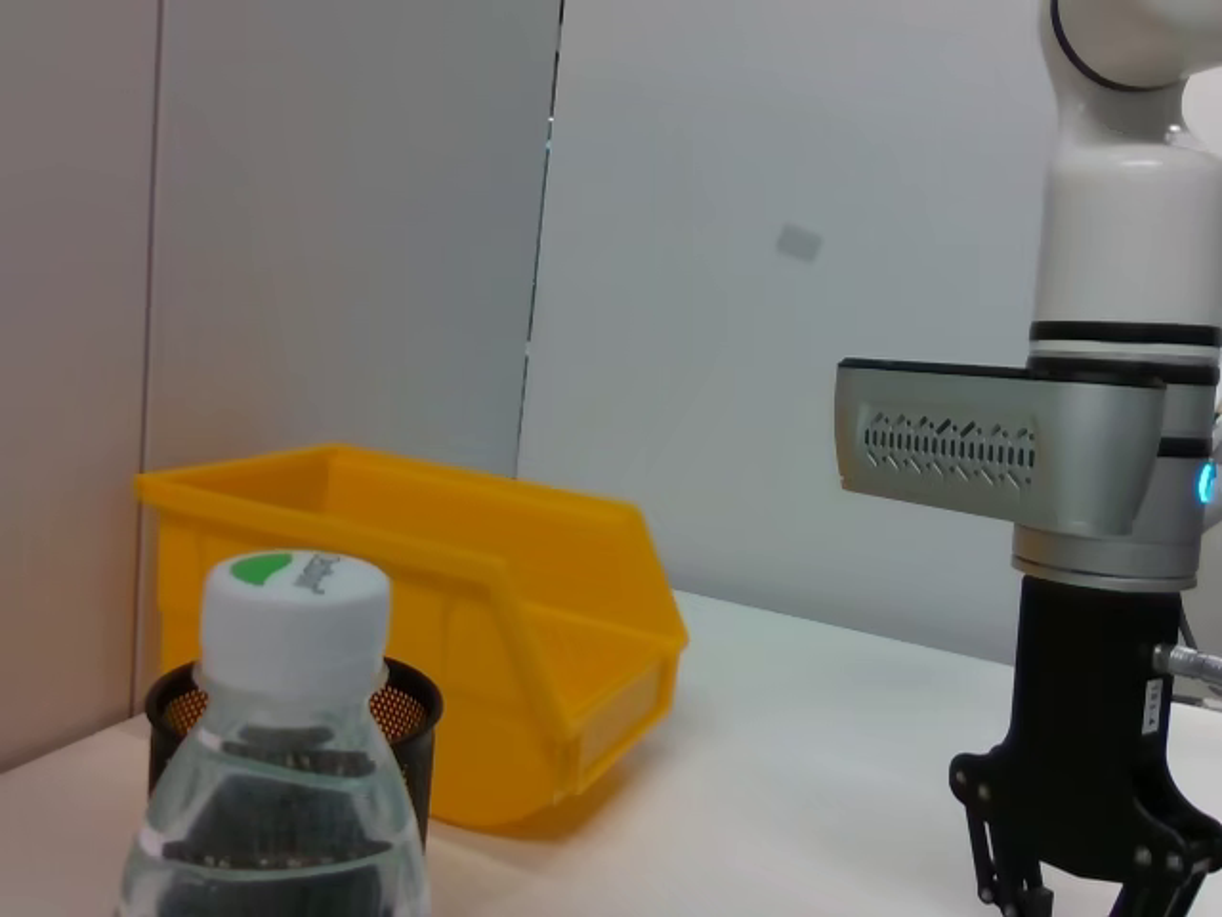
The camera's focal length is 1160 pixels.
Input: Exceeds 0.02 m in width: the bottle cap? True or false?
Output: true
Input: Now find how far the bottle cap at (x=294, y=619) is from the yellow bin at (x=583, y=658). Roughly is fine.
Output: approximately 0.38 m
